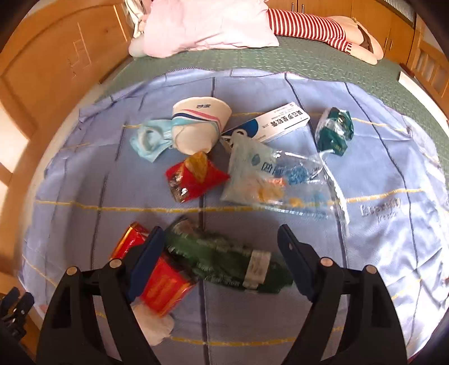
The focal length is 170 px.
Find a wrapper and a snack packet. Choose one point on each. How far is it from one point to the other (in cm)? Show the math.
Wrapper: pixel (224, 264), depth ≈ 13.7 cm
Snack packet: pixel (194, 176), depth ≈ 18.6 cm
Offset across the image ≈ 8.3 cm
Depth offset = 18.6 − 13.7 = 4.9 cm
Distance = √(offset across the image² + depth offset²) = √(8.3² + 4.9²) = 9.6 cm
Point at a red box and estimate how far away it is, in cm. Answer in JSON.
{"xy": [159, 283], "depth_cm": 13.5}
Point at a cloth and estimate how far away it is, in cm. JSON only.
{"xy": [98, 174], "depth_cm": 24.5}
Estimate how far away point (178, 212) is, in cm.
20.1
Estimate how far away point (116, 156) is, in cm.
25.6
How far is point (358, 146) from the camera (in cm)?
21.5
